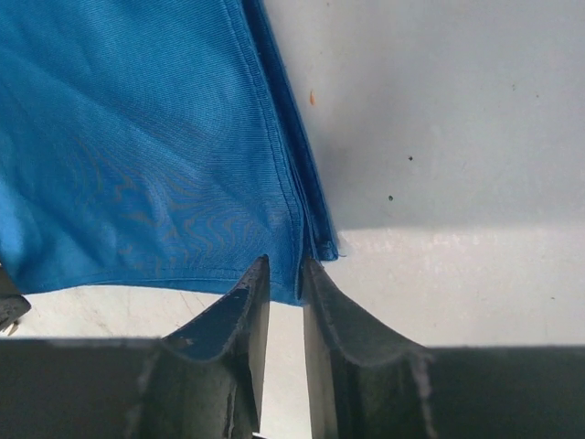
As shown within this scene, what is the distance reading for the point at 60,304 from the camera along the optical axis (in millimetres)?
323

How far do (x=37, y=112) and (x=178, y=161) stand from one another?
86 mm

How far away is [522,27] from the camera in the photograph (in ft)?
0.324

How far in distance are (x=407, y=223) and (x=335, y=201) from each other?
28 millimetres

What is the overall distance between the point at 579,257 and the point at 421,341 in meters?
0.072

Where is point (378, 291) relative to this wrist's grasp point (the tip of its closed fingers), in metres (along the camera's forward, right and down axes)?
(0.017, 0.039, 0.013)

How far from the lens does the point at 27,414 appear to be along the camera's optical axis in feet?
0.096

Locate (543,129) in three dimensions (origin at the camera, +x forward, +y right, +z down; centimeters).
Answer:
(10.9, 6.9, -2.5)

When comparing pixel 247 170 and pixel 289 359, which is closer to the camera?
pixel 247 170

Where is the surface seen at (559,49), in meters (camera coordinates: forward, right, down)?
(0.098, 0.067, -0.042)

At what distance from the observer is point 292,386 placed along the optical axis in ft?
0.781

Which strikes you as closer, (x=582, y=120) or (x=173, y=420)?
(x=173, y=420)

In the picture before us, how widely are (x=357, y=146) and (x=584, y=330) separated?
0.102 meters

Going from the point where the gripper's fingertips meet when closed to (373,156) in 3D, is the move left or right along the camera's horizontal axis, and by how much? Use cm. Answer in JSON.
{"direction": "right", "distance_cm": 3.0}

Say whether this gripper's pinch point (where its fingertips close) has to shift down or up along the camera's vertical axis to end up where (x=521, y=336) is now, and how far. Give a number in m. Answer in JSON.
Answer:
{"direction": "down", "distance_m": 0.027}

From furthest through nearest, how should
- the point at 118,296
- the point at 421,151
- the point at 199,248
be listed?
the point at 118,296 > the point at 199,248 > the point at 421,151

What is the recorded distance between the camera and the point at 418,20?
4.22 inches

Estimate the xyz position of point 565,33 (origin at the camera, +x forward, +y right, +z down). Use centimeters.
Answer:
(9.6, 6.7, -4.5)

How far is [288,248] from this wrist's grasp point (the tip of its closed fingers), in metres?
0.017

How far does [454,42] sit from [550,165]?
0.146 ft

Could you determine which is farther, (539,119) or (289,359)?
(289,359)

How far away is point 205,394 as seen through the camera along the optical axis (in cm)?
4.6

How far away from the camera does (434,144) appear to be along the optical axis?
124 mm

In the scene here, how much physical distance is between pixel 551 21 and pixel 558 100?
20mm

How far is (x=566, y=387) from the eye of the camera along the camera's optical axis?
0.102ft

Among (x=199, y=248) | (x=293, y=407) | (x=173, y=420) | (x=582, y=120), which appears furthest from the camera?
(x=293, y=407)

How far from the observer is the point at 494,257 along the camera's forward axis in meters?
0.136
